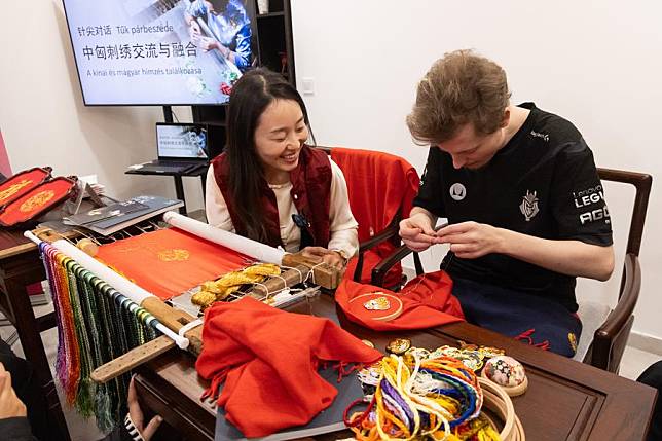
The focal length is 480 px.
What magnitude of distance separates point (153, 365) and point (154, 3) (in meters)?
2.60

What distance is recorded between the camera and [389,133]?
8.61 feet

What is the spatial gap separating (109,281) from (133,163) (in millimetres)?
2755

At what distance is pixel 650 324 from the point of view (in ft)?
6.73

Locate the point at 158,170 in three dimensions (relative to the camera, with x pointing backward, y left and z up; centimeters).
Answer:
(-302, 109, 32)

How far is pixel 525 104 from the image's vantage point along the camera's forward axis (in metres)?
1.25

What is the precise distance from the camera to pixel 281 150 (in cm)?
139

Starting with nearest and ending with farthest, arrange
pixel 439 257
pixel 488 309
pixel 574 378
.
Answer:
pixel 574 378 → pixel 488 309 → pixel 439 257

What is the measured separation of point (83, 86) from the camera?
10.2 feet

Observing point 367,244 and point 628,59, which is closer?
point 367,244

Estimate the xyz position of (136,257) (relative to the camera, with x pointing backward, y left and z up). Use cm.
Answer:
(-127, 52, -10)

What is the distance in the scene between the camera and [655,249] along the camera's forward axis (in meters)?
1.92

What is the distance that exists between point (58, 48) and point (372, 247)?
2.71 metres

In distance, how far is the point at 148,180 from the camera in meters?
3.72

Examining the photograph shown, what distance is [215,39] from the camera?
2.69 metres

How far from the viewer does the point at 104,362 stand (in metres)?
1.17

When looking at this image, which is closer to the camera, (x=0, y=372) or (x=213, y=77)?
(x=0, y=372)

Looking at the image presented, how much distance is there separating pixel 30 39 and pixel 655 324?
368 cm

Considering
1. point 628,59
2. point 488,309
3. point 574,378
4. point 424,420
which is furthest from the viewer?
point 628,59

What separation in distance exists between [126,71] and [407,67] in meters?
1.80

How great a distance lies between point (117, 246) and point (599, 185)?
1.26 metres

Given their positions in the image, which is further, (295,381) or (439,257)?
(439,257)

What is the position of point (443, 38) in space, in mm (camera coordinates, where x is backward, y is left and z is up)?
(-2254, -531, 859)
